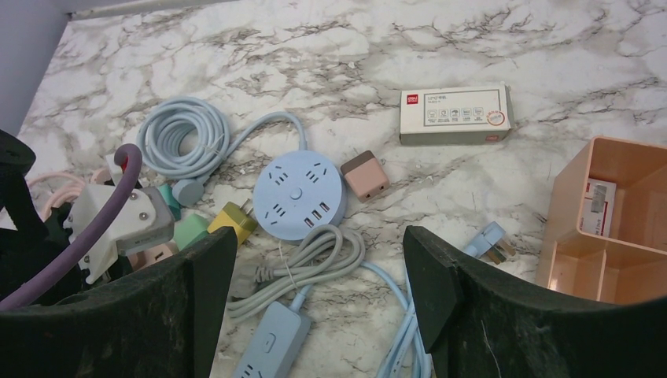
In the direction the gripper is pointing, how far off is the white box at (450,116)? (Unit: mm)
215 millimetres
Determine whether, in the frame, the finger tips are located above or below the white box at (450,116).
Below
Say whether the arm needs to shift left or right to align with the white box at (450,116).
Right
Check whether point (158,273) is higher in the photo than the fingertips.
No
